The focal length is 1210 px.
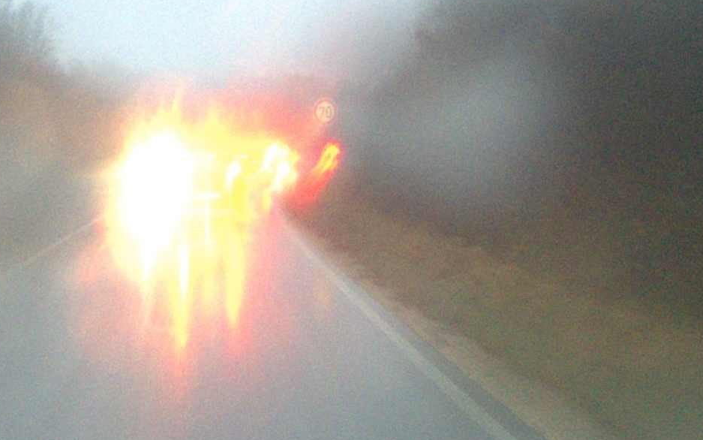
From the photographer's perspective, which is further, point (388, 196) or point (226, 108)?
point (388, 196)

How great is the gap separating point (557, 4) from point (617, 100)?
357 centimetres

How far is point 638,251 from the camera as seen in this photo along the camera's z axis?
2003 cm

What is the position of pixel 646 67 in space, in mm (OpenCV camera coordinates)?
(5396, -2686, 22958)

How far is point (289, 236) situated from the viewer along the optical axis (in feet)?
112

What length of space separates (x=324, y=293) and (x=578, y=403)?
26.6 metres

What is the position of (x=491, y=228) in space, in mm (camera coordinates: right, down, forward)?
(2959, 165, 26307)

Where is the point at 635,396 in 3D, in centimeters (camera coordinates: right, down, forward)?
(176, 104, 788)

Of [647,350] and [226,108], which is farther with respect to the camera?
[226,108]

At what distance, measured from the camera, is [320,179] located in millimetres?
34342

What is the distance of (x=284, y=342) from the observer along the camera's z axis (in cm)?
3437

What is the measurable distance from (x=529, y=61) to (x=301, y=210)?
24.1ft

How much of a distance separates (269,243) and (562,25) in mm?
10190

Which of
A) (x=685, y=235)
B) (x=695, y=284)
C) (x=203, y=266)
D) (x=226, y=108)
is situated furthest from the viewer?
(x=226, y=108)

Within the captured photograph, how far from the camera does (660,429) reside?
6.94 m

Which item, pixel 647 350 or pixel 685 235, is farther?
pixel 685 235

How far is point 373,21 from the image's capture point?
33.9 metres

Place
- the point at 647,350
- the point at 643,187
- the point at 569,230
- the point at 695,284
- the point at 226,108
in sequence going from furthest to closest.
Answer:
the point at 226,108 → the point at 643,187 → the point at 569,230 → the point at 695,284 → the point at 647,350

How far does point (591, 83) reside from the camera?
25.2 metres

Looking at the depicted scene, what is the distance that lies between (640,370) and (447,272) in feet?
22.9

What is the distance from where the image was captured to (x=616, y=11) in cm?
2805

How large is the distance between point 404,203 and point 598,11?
850 centimetres

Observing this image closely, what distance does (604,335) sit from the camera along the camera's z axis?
10356 millimetres
